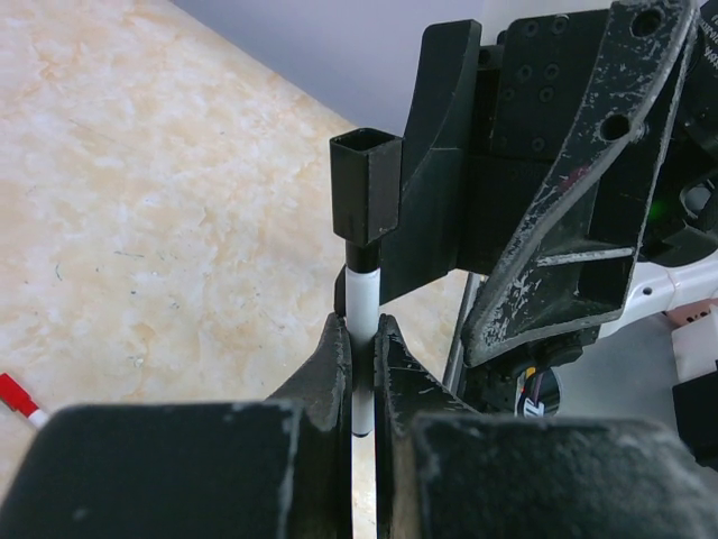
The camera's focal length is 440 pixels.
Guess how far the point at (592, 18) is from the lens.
145 mm.

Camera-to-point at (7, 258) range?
343 mm.

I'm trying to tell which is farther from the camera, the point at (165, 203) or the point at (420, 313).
The point at (420, 313).

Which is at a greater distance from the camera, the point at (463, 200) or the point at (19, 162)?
The point at (19, 162).

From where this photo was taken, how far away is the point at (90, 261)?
372 mm.

